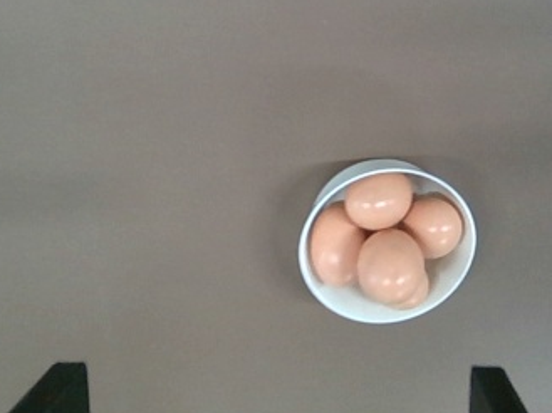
In normalised coordinates running from -1 at the right edge to +1 at the left edge, is the orange-brown egg near (x=388, y=259)'s horizontal coordinate negative or positive?
[A] negative
[B] positive
A
Pushing it toward the image centre, which direction does the orange-brown egg near (x=388, y=259) go: right or left?
[A] left
[B] right
A
